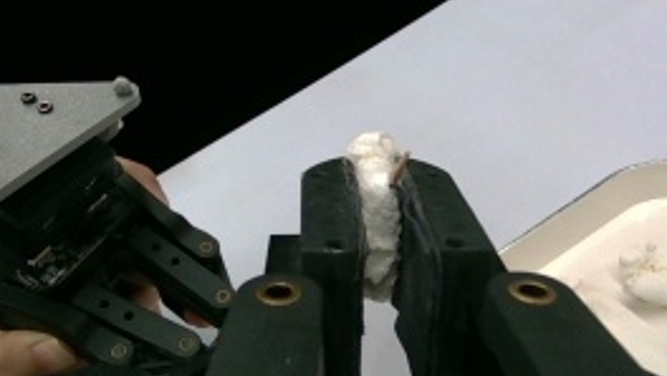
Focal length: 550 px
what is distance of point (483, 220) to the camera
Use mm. 297 mm
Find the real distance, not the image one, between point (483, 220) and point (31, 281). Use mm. 216 mm
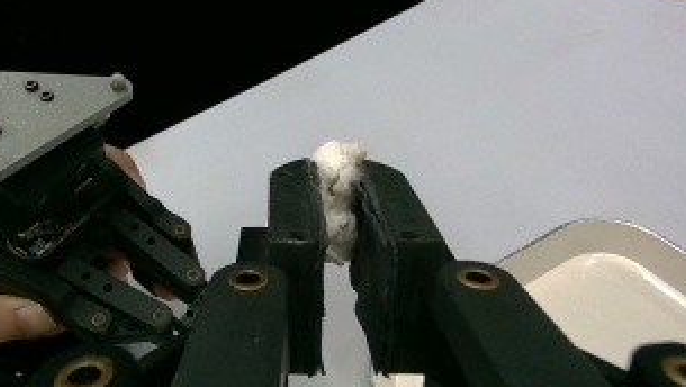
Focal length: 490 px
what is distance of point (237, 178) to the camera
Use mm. 395 mm
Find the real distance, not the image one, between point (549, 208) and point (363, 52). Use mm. 270 mm
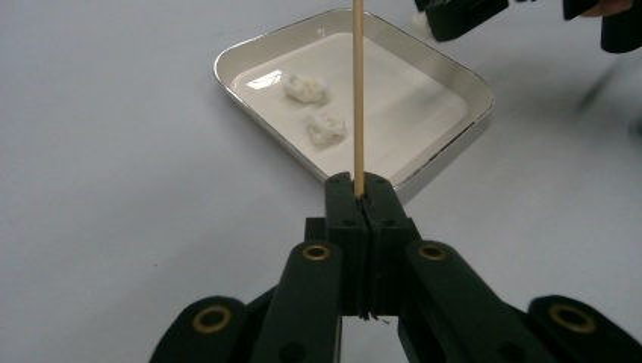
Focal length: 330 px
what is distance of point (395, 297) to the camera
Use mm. 77 mm
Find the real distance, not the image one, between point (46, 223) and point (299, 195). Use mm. 123 mm
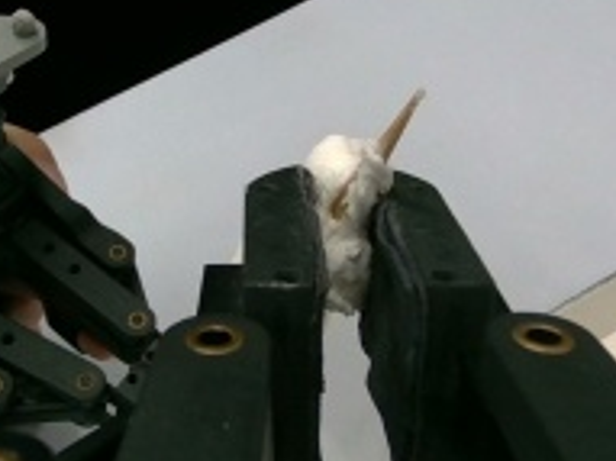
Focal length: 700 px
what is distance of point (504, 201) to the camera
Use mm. 303 mm
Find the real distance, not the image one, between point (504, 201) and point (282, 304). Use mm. 241 mm
